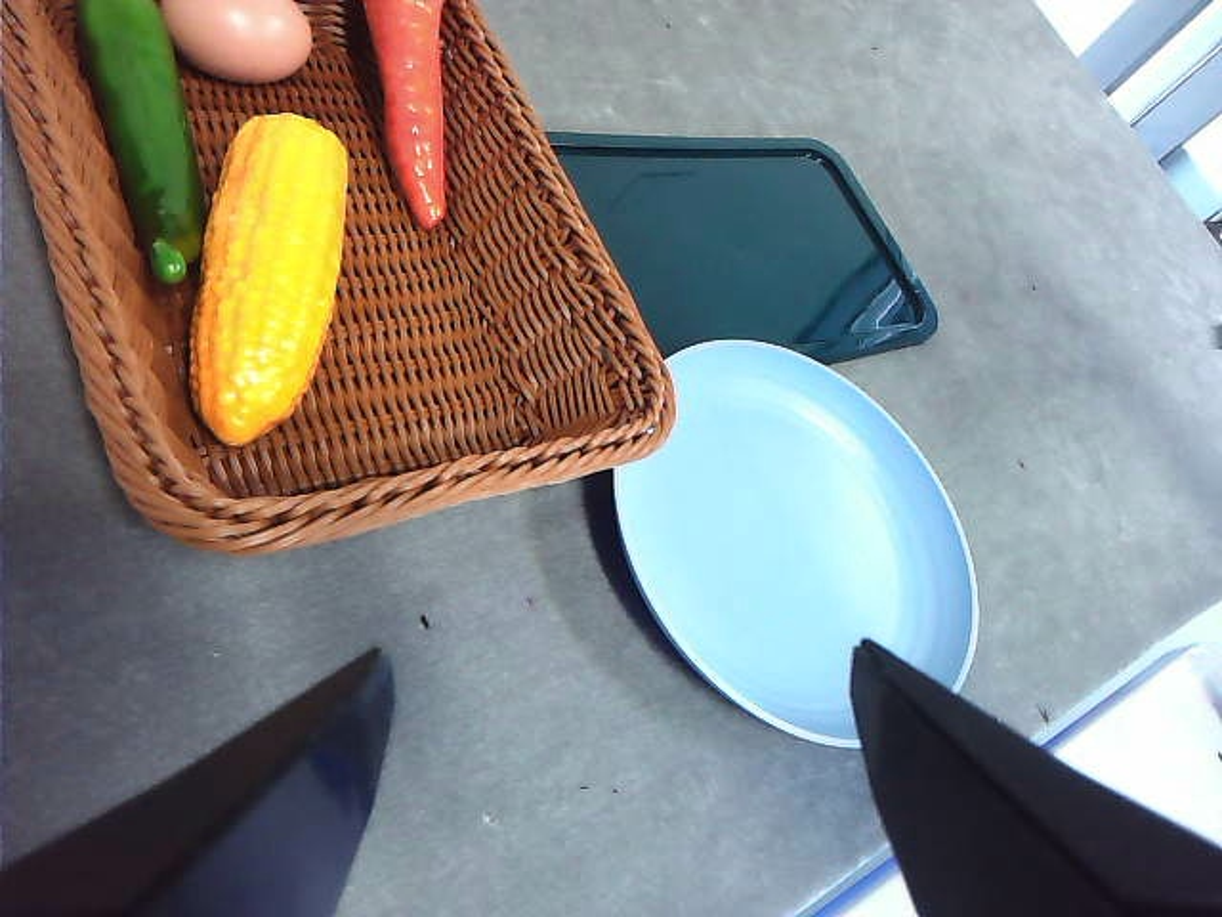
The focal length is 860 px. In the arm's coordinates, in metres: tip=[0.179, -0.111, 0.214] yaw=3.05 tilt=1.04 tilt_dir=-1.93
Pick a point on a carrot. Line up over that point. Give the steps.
Carrot: pixel (407, 96)
Where the gripper would land: (367, 901)
Offset right in the image ≈ -0.046 m (measured parallel to the ground, though from here the point appears right of the landing spot)
Offset up in the image ≈ 0.306 m
Image right, in the arm's axes = (cos(yaw), sin(yaw)) = (cos(3.05), sin(3.05)) = (-0.996, 0.091)
Image up, in the arm's axes = (-sin(yaw), cos(yaw)) = (-0.091, -0.996)
Move = offset right · image right + offset up · image up = -0.046 · (-0.996, 0.091) + 0.306 · (-0.091, -0.996) = (0.018, -0.309) m
New position = tip + move = (0.179, -0.111) + (0.018, -0.309) = (0.197, -0.420) m
Distance to move = √(0.018² + (-0.309)²) = 0.310 m
Lined up to begin with (within 0.02 m)? 0.310 ≥ 0.02, so no
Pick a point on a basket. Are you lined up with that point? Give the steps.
Basket: pixel (554, 325)
Where the gripper would land: (367, 901)
Offset right in the image ≈ 0.033 m
Offset up in the image ≈ 0.216 m
Image right, in the arm's axes = (cos(yaw), sin(yaw)) = (cos(3.05), sin(3.05)) = (-0.996, 0.091)
Image up, in the arm's axes = (-sin(yaw), cos(yaw)) = (-0.091, -0.996)
Move = offset right · image right + offset up · image up = 0.033 · (-0.996, 0.091) + 0.216 · (-0.091, -0.996) = (-0.053, -0.212) m
New position = tip + move = (0.179, -0.111) + (-0.053, -0.212) = (0.126, -0.323) m
Distance to move = √((-0.053)² + (-0.212)²) = 0.219 m
Lined up (within 0.02 m)? 0.219 ≥ 0.02, so no
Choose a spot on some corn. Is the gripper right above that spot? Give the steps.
Corn: pixel (268, 276)
Where the gripper would land: (367, 901)
Offset right in the image ≈ -0.076 m
Offset up in the image ≈ 0.177 m
Image right, in the arm's axes = (cos(yaw), sin(yaw)) = (cos(3.05), sin(3.05)) = (-0.996, 0.091)
Image up, in the arm's axes = (-sin(yaw), cos(yaw)) = (-0.091, -0.996)
Move = offset right · image right + offset up · image up = -0.076 · (-0.996, 0.091) + 0.177 · (-0.091, -0.996) = (0.060, -0.183) m
New position = tip + move = (0.179, -0.111) + (0.060, -0.183) = (0.239, -0.294) m
Distance to move = √(0.060² + (-0.183)²) = 0.193 m
Lined up (within 0.02 m)? 0.193 ≥ 0.02, so no
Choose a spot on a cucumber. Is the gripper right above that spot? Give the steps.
Cucumber: pixel (144, 125)
Where the gripper would land: (367, 901)
Offset right in the image ≈ -0.134 m
Offset up in the image ≈ 0.245 m
Image right, in the arm's axes = (cos(yaw), sin(yaw)) = (cos(3.05), sin(3.05)) = (-0.996, 0.091)
Image up, in the arm's axes = (-sin(yaw), cos(yaw)) = (-0.091, -0.996)
Move = offset right · image right + offset up · image up = -0.134 · (-0.996, 0.091) + 0.245 · (-0.091, -0.996) = (0.111, -0.256) m
New position = tip + move = (0.179, -0.111) + (0.111, -0.256) = (0.290, -0.367) m
Distance to move = √(0.111² + (-0.256)²) = 0.279 m
Lined up (within 0.02 m)? 0.279 ≥ 0.02, so no
